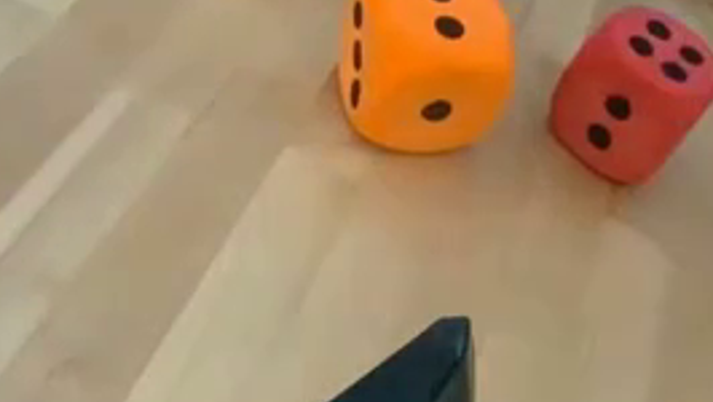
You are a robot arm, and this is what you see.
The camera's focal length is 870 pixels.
Find out if the orange soft cube die @ [427, 54] is farther than 10 in from the camera
=> yes
Judging from the image, how far is the orange soft cube die @ [427, 54] from the surface at [188, 100] in inches? Reply in plain English.
=> It comes to 5 in.
Check: the surface at [309, 135] nearer than 10 in to camera?
=> no
what depth is the surface at [341, 148] at
I need it in inches. Reply in plain English.
=> Depth: 20 in.
distance from camera to the surface at [188, 100] in inches? Reply in plain English.
=> Roughly 19 in.
The surface at [95, 57] closer than 30 in to the lens?
=> yes
What distance is the surface at [617, 242] from the camera at in inches? Reply in plain English.
=> 20 in, roughly.
Is the separation between the surface at [647, 36] and the camera under 50 in?
=> yes
